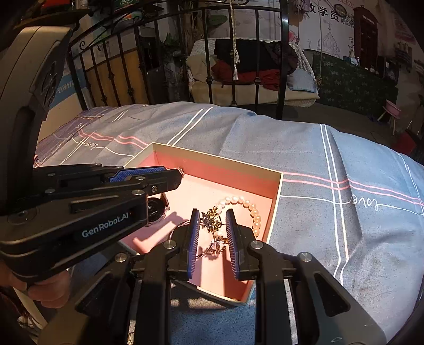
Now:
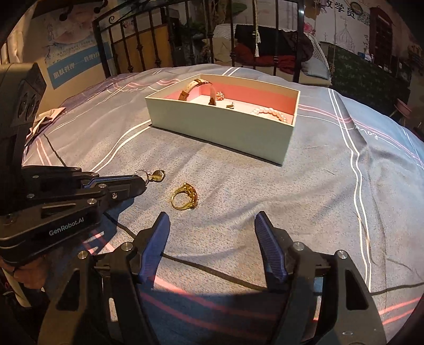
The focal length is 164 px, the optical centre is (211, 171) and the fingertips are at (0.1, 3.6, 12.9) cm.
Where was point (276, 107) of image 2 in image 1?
[252, 189]
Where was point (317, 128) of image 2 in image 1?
[303, 223]
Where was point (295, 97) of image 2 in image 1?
[277, 180]
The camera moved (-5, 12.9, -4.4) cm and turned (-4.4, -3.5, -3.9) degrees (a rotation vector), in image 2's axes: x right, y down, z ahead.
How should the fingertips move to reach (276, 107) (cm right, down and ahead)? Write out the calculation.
In image 1: (252, 189)
Lens distortion: too large to triangulate
Depth by eye: about 26.1 cm
Right of the camera: about 11.7 cm
Down from the camera: about -11.6 cm
From the fingertips = (right, down, depth) - fingertips = (11.7, -11.6, 26.1) - (0.1, 3.6, 12.9) = (11.6, -15.2, 13.2) cm
Between the fingers? no
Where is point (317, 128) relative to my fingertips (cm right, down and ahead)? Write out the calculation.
In image 1: (303, 223)
Lens distortion: too large to triangulate
Depth by eye: about 21.8 cm
Right of the camera: about 17.3 cm
Down from the camera: about -7.0 cm
From the fingertips = (right, down, depth) - fingertips = (17.3, -7.0, 21.8) - (0.1, 3.6, 12.9) = (17.2, -10.6, 8.9) cm
Between the fingers? no
